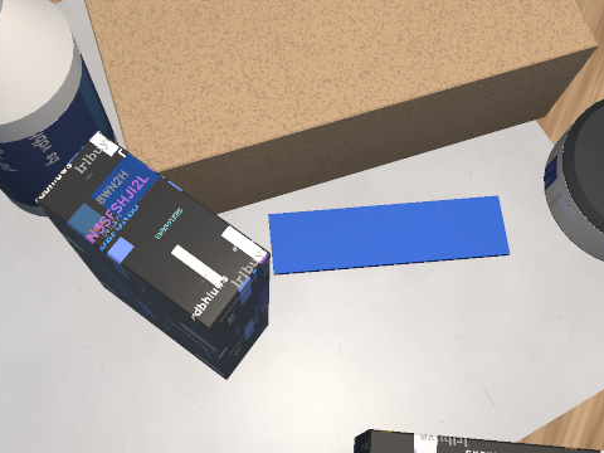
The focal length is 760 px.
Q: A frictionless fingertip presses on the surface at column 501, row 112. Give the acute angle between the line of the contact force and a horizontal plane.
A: roughly 0 deg
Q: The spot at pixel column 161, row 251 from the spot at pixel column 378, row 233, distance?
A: roughly 15.9 centimeters
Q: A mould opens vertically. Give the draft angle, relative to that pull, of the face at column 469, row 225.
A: roughly 90 deg
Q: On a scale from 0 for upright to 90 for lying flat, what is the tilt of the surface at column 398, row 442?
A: roughly 90 deg
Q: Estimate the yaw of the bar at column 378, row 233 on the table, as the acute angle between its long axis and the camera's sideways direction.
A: roughly 6 deg
